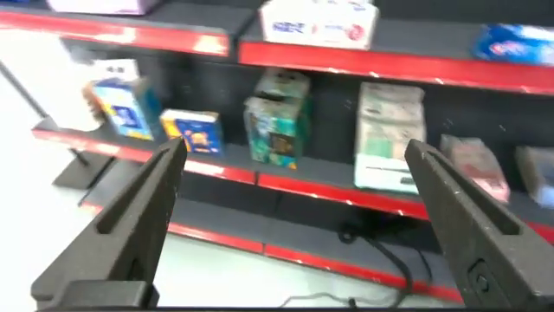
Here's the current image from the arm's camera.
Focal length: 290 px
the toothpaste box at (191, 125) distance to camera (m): 0.79
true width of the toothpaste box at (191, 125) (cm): 16
